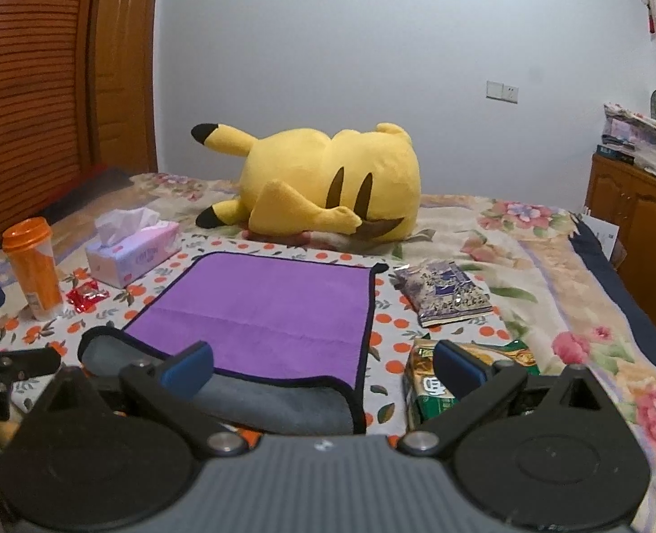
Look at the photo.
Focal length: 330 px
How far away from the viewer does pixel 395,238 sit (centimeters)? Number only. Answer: 66.2
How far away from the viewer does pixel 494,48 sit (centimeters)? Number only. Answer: 123.4
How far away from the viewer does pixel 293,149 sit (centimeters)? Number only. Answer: 64.4
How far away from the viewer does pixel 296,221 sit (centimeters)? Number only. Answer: 60.8
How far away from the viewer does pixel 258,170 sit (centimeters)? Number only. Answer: 64.3
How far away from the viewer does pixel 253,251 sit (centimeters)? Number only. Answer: 58.3
